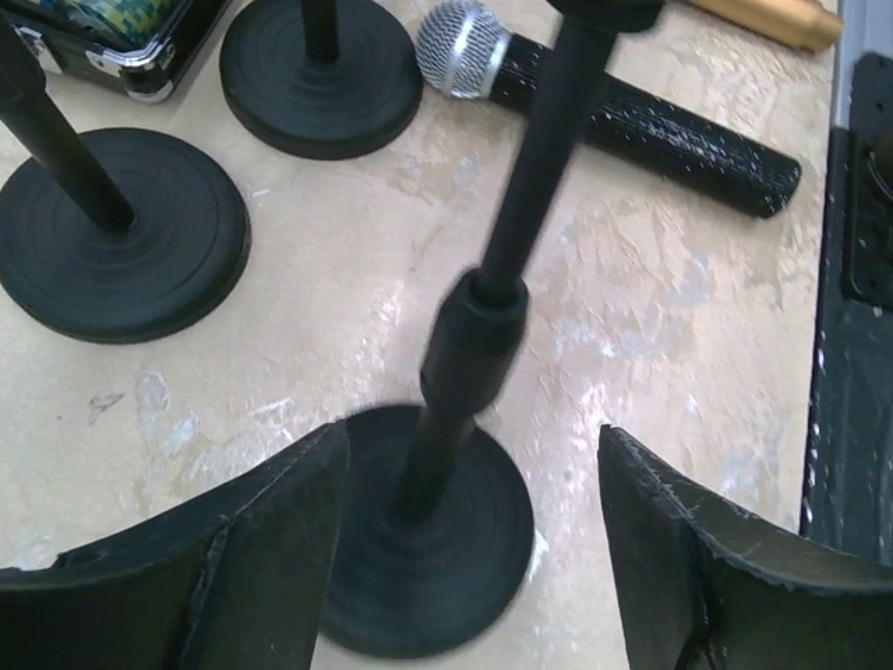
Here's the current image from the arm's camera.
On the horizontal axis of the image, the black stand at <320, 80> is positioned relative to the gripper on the left.
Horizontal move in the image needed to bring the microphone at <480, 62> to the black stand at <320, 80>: left.
